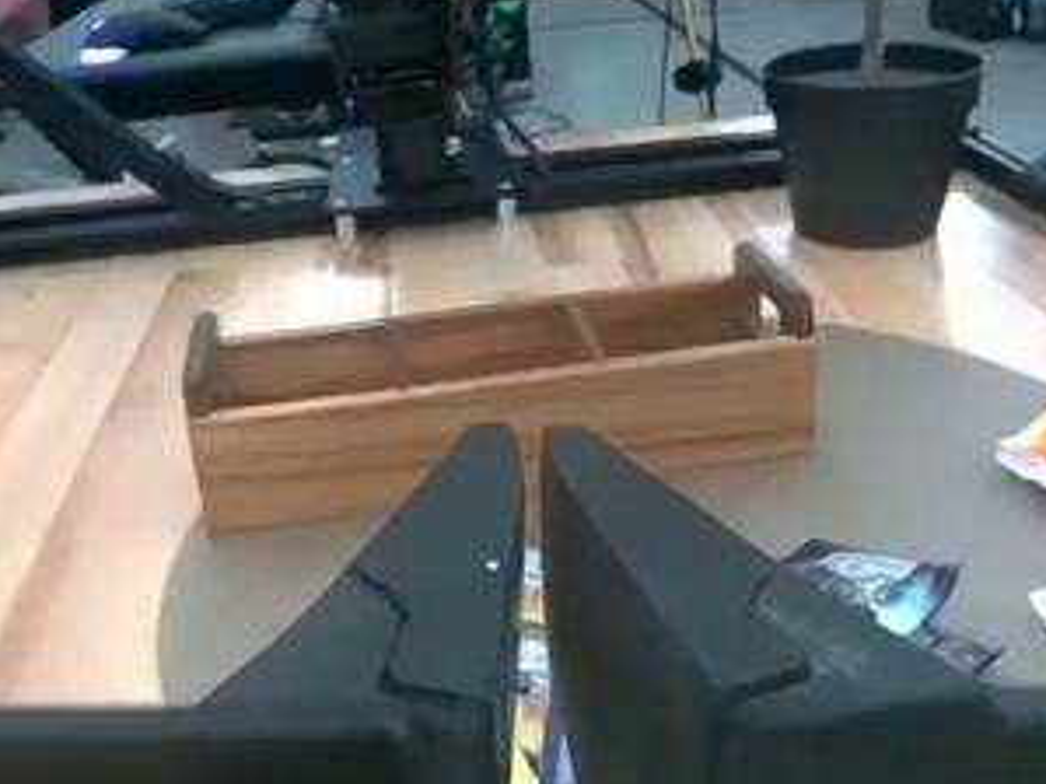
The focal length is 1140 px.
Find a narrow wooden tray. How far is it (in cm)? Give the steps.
Position in the image: (327, 411)
Edge pixels: (192, 428), (812, 344)
Size in pixels = √((812 - 192)² + (428 - 344)²) = 626 px
True size ≈ 23.7 cm
Distance from the camera = focal length · true size / size in pixels = 1140 · 23.7 / 626 = 43.2 cm
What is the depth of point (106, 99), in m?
1.107
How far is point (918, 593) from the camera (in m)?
0.334
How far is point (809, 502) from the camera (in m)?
0.420
